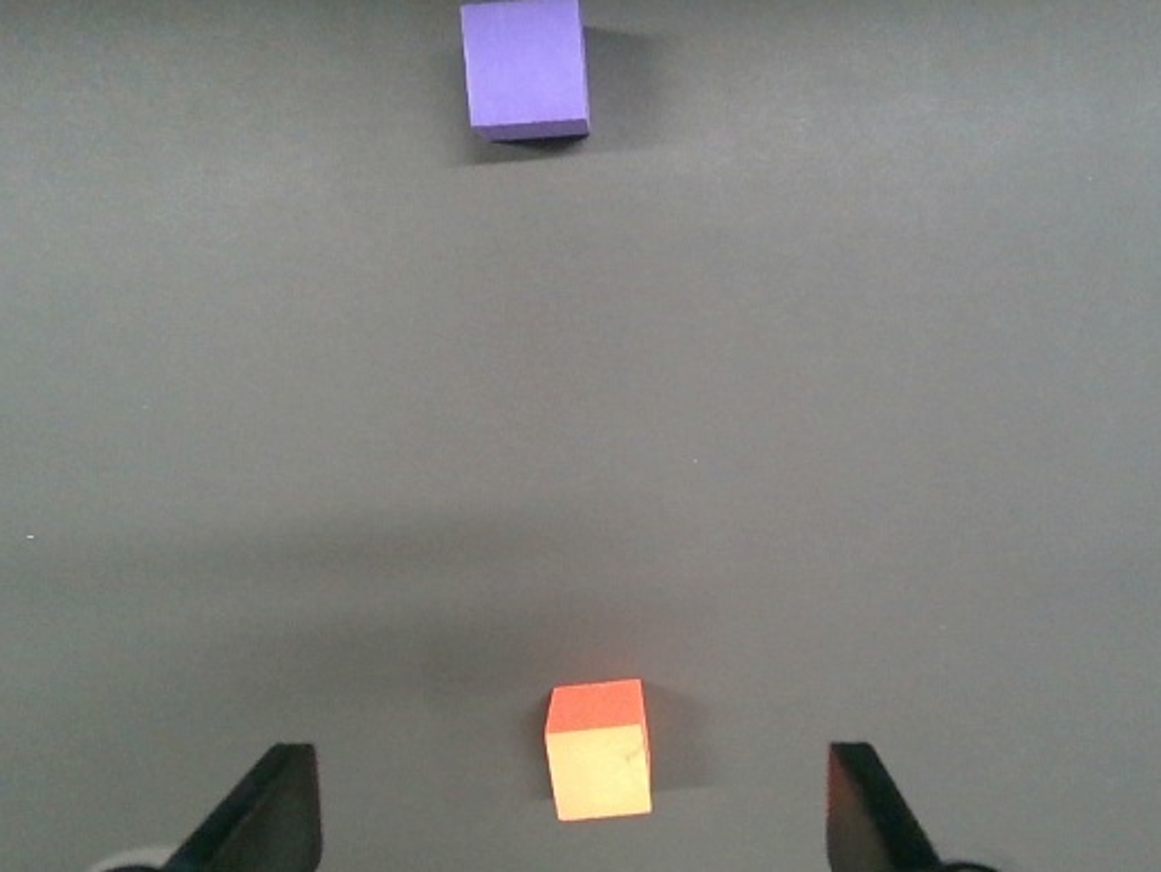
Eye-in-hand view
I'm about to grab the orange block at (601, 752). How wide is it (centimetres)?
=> 6.3 cm
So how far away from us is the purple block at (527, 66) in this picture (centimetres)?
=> 44.5 cm
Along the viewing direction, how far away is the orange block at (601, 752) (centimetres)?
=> 53.1 cm
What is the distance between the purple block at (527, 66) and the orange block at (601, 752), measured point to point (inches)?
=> 15.5 in
